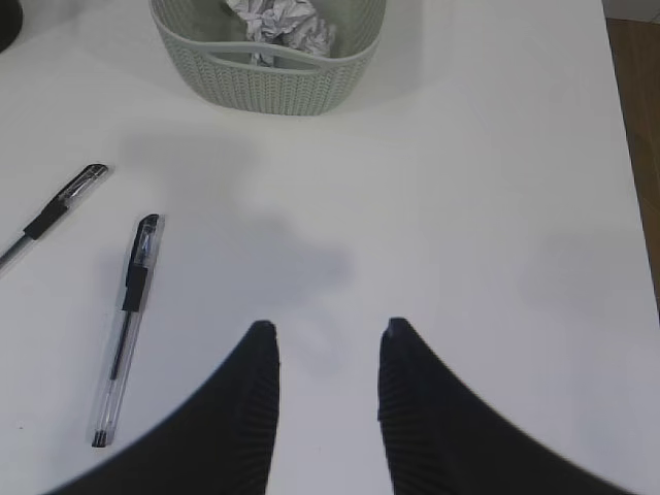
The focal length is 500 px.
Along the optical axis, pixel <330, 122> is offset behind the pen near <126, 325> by 6.9 cm.
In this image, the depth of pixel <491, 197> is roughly 39.6 cm.
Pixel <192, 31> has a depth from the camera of 40.0 cm.
